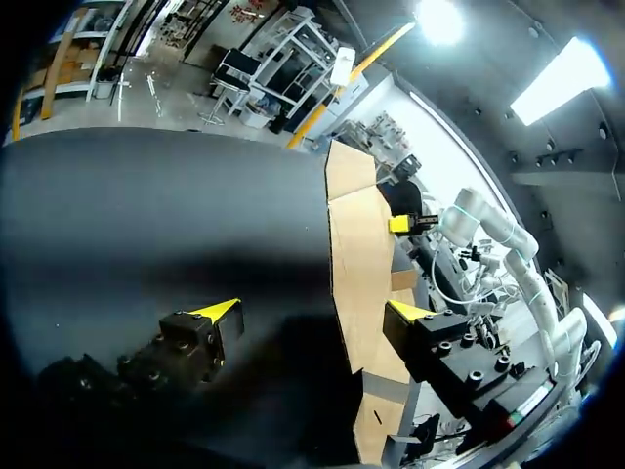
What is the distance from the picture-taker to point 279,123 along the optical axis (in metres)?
3.068

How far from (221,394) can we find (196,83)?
3.887m

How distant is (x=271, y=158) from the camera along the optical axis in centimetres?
47.4

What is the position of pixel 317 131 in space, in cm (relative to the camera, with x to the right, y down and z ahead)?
(8.1, -213.0, 413.9)

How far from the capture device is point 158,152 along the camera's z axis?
0.758 ft

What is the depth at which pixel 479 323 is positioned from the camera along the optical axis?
143.3cm

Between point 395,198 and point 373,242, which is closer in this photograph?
point 373,242

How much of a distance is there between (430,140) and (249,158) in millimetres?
4979

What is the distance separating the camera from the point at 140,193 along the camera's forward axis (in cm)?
17.7

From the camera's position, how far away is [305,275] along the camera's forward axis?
292 mm

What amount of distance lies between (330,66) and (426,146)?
111.41 inches

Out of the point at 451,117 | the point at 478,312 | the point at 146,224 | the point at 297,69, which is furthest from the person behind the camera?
the point at 451,117

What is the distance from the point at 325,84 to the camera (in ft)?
10.197

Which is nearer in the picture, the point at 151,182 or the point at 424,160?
the point at 151,182

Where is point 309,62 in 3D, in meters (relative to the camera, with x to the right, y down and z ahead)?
(-0.081, -2.680, 2.507)

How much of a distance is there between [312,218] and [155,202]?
0.949 ft

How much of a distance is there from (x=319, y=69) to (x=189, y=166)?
3738 millimetres

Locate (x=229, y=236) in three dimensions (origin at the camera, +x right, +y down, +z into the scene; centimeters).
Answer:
(-10.5, 0.9, 24.3)

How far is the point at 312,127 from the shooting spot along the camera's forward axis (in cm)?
389.8

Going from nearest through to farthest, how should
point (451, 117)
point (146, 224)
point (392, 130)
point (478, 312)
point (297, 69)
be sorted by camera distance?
1. point (146, 224)
2. point (478, 312)
3. point (297, 69)
4. point (451, 117)
5. point (392, 130)

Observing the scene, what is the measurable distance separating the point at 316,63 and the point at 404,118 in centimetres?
263.8

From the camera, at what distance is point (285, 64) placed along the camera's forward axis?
2.295 metres
